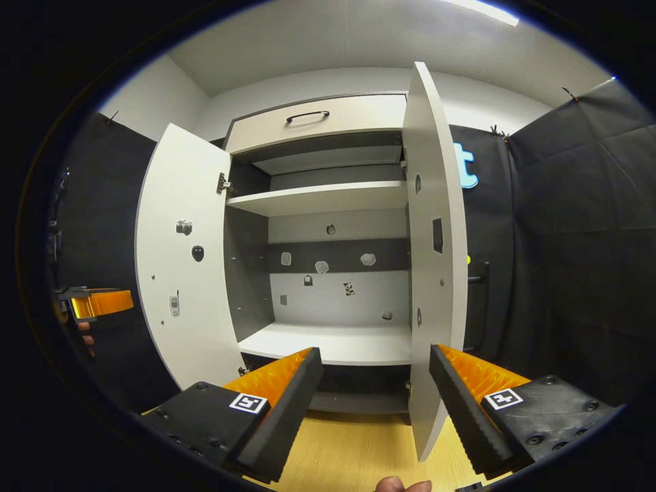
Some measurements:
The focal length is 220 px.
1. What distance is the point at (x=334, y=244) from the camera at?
~8.3 in
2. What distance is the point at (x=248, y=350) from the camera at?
~5.7 in
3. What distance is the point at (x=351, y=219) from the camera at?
~8.3 in
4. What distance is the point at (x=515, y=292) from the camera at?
~8.5 in
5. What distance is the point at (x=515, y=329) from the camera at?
~7.9 in
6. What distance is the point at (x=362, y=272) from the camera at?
~8.1 in
